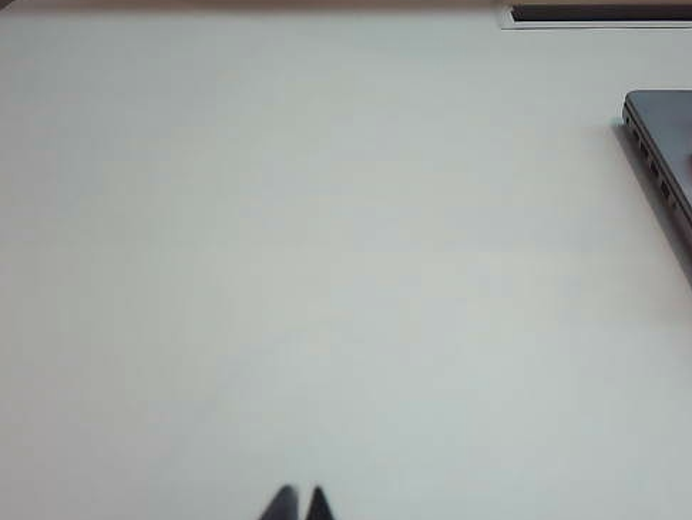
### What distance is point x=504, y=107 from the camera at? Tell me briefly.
About 46.1 centimetres from the camera.

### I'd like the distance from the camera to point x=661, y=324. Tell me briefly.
Its depth is about 28.6 centimetres.

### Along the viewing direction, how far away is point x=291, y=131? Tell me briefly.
44.6 centimetres from the camera.

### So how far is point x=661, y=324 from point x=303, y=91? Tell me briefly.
approx 31.5 centimetres

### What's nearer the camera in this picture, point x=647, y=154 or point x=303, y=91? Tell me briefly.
The nearer one is point x=647, y=154.

